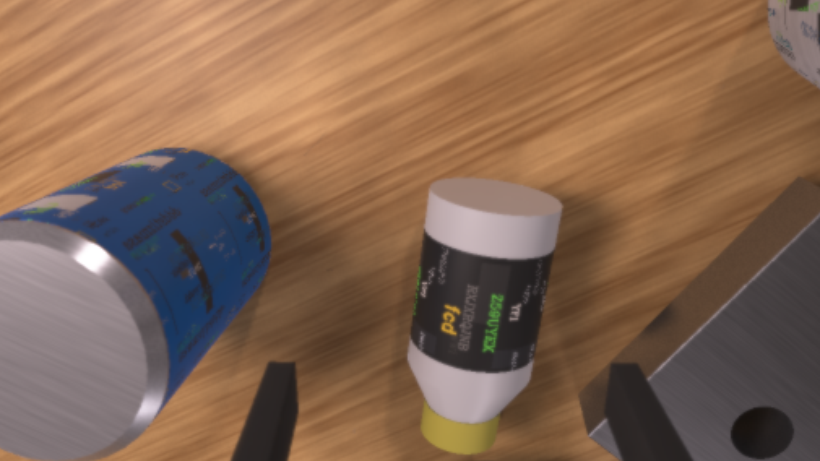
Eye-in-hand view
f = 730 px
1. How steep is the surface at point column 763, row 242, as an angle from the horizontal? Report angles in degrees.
90°.
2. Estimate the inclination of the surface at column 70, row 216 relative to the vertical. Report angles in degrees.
0°.
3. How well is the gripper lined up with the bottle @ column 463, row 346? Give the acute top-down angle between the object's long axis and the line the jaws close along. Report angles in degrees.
83°.
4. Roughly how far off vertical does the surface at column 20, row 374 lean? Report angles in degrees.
90°.
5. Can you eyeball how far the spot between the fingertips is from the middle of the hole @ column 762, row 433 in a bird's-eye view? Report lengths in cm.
13 centimeters.
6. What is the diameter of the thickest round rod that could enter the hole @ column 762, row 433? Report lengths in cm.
2 centimeters.
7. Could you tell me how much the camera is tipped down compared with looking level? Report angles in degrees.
72°.
